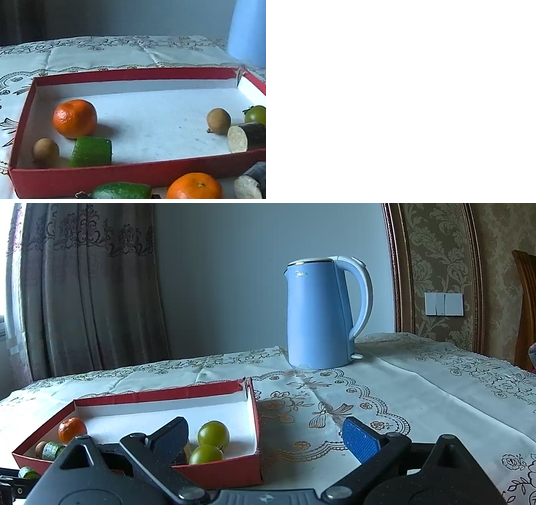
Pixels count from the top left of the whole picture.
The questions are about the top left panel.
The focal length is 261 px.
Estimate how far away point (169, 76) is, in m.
0.356
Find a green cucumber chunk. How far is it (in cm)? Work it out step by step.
Position in the image: (92, 152)
Edges: (72, 151), (111, 151)
Apparent span = 111 - 72 = 39 px
Actual span ≈ 3.1 cm
Distance = focal length * actual span / apparent span = 261 * 3.1 / 39 = 20.7 cm
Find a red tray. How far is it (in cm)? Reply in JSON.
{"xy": [93, 175], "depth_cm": 18.8}
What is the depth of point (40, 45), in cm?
57.2
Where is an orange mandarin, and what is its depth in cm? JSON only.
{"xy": [194, 195], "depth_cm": 16.3}
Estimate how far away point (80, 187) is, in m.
0.195
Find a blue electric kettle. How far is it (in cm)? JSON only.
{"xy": [264, 17], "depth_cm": 45.4}
